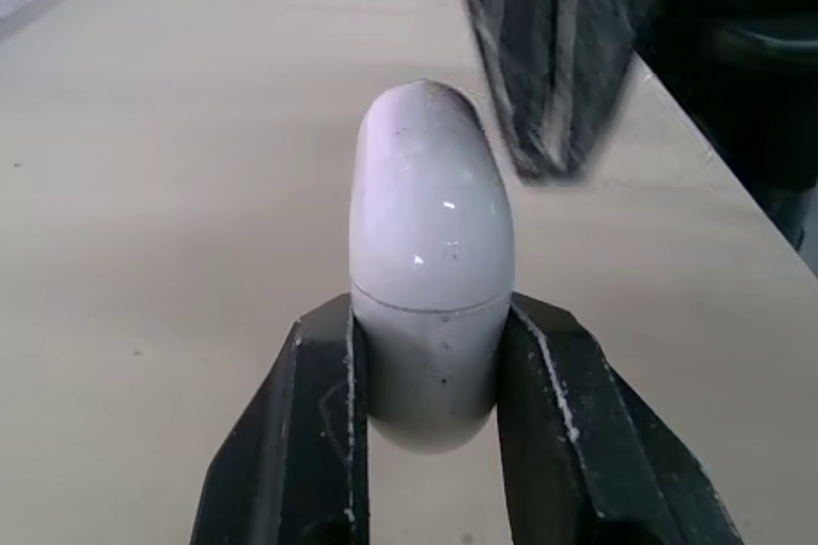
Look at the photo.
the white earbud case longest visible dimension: 1.9 inches
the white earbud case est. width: 0.7 inches
